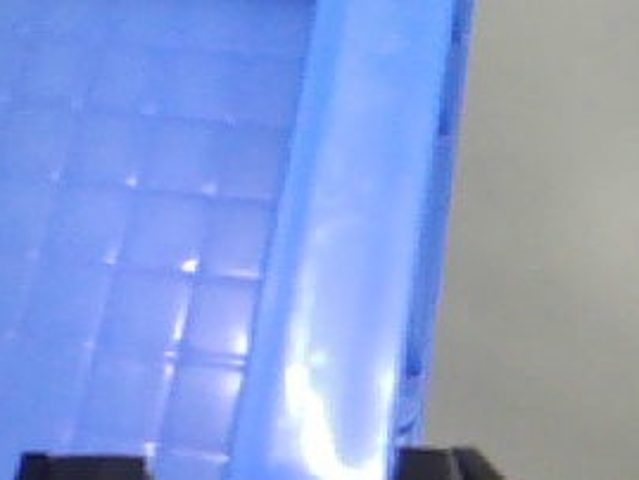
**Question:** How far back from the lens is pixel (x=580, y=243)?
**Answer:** 108.2 centimetres

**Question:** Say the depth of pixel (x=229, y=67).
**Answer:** 31.9 centimetres

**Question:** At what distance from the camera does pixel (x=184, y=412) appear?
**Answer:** 29.5 centimetres

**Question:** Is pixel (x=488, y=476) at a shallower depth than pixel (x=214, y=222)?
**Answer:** yes

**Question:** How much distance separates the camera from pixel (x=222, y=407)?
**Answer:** 30.9 centimetres

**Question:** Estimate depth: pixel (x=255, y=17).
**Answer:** 32.9 centimetres

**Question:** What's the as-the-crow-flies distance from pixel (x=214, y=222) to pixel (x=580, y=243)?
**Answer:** 81.5 centimetres

